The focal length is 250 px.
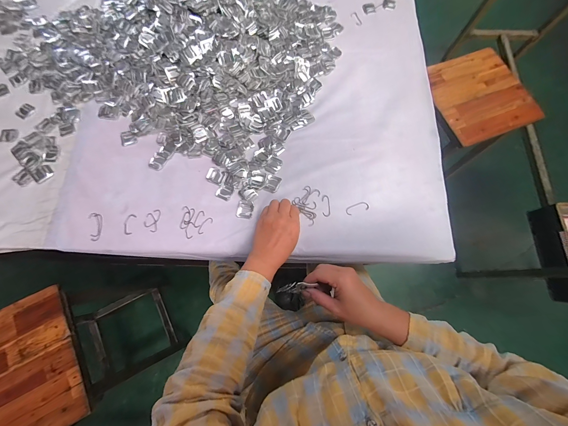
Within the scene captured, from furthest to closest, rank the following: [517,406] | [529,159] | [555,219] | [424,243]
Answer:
[529,159], [555,219], [424,243], [517,406]

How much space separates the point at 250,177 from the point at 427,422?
1.394 ft

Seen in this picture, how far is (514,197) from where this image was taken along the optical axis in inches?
44.71

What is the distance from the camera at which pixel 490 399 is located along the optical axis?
214 mm

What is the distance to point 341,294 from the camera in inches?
13.64

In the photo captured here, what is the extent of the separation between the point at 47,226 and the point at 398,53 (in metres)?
0.835

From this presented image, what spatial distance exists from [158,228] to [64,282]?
38.70 inches

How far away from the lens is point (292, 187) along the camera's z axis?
49.9cm

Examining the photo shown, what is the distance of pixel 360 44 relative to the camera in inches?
23.61

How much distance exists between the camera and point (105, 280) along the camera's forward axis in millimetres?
1118

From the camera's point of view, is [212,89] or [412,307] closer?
[212,89]

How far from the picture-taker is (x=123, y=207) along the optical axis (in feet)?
1.562

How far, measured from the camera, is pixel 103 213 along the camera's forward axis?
1.560ft

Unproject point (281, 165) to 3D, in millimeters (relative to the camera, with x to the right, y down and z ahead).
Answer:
(-4, -99, 510)

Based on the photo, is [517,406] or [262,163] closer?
[517,406]

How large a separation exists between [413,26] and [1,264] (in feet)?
7.055

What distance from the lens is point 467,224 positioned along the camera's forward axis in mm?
1326

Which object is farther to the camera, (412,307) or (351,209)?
(412,307)

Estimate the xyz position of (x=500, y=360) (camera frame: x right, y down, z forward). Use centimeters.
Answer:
(27.4, 18.7, 31.1)

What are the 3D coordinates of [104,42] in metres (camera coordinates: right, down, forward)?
(-0.412, -0.391, 0.564)

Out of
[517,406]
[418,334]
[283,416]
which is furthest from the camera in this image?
[418,334]

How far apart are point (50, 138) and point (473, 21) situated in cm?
166.2

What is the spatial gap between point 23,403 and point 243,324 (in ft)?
1.933
